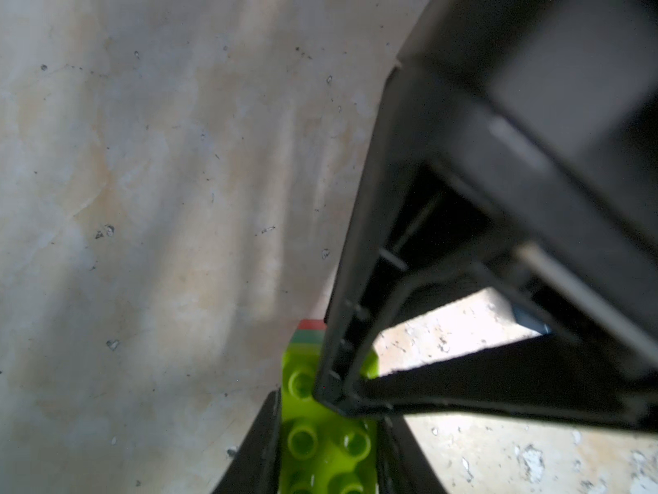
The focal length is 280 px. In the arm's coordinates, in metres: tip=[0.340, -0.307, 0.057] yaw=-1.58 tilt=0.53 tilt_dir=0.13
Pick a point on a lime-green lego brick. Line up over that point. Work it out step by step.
Lime-green lego brick: at (314, 474)
Where the gripper would land: (340, 361)
Offset right in the image ≈ -0.005 m
Offset up in the image ≈ -0.014 m
Image right, in the arm's axes = (cos(yaw), sin(yaw)) = (cos(-1.58), sin(-1.58)) = (-0.009, -1.000)
Image up, in the arm's axes = (-sin(yaw), cos(yaw)) = (1.000, -0.009)
Move = offset right × image right + offset up × image up = -0.005 × (-0.009, -1.000) + (-0.014) × (1.000, -0.009) = (-0.014, 0.005) m
Target = tip + move = (0.340, -0.307) + (-0.014, 0.005) = (0.326, -0.302) m
Distance to move = √((-0.014)² + 0.005²) = 0.015 m
Already lined up (within 0.02 m)? 0.015 < 0.02, so yes
